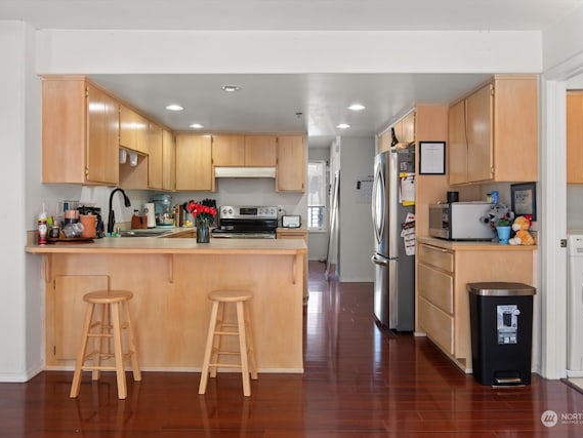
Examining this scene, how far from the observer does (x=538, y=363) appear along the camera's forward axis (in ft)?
10.6

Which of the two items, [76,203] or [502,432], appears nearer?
[502,432]

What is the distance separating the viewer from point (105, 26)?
3164 mm

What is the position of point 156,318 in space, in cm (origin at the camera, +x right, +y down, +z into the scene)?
(-97, 71, 331)

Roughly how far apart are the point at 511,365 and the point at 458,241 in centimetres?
94

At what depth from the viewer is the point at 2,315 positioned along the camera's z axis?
10.1 ft

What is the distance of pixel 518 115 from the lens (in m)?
3.27

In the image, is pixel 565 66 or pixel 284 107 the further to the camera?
pixel 284 107

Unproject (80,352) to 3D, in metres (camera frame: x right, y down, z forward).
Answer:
(-1.31, 0.83, 2.86)

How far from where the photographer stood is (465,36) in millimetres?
3226

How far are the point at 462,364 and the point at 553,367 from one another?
0.59 m

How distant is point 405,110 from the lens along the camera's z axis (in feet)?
14.7

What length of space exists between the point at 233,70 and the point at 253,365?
2052 mm

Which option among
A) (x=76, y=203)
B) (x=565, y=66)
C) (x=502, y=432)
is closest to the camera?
(x=502, y=432)

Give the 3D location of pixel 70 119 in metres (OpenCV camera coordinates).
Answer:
(-1.60, -0.72, 3.34)

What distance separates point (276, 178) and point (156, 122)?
163cm

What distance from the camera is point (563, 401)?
9.06 ft

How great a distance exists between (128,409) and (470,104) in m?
3.27

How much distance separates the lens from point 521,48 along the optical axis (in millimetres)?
3239

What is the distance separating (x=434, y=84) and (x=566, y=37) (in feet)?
2.89

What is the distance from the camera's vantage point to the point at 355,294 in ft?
20.1

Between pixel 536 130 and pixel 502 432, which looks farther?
pixel 536 130

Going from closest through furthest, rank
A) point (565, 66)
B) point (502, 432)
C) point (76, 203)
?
point (502, 432) → point (565, 66) → point (76, 203)
